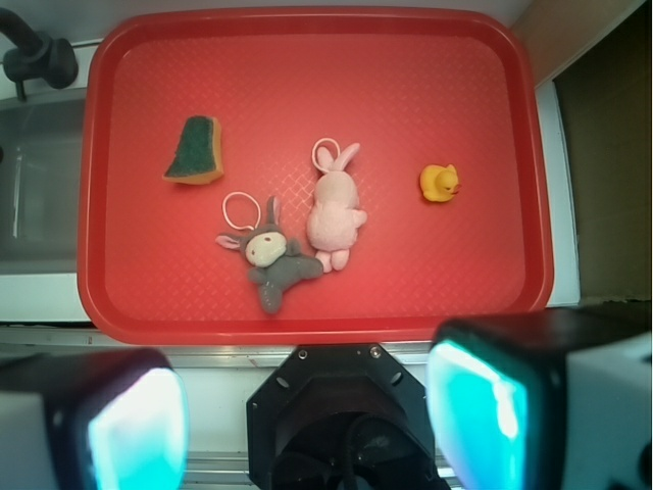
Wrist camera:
How far does the sponge extend at its longest? No need to be exact.
My estimate is 6 centimeters.

How broad is the duck? No need to be exact.
I'd put it at 3 centimeters.

In the real world, how wide is the sponge? No need to be exact.
I'd estimate 4 centimeters.

depth of the donkey
No need to be exact.
It's 27 centimeters away.

Which one is farther, camera-wise: the tray or the sponge?
I'd go with the tray.

